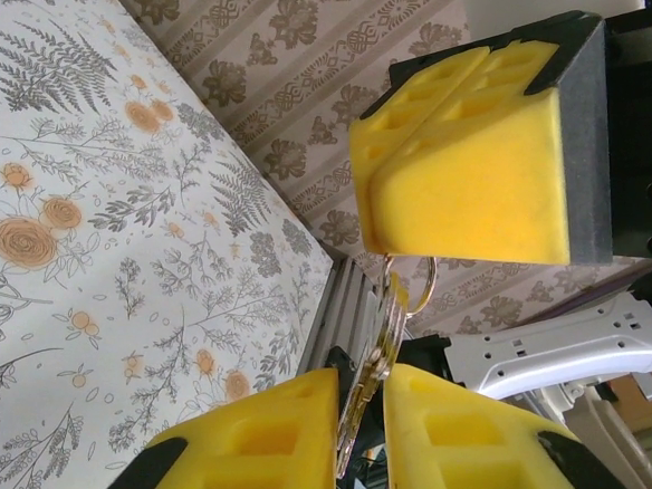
In the plane perpendicular to the gripper's axis, the tool must move to align with the key at pixel x=377, y=351 by 3 millimetres to the right and 15 millimetres up.
The camera sees the key at pixel x=377, y=351 at a depth of 83 millimetres.
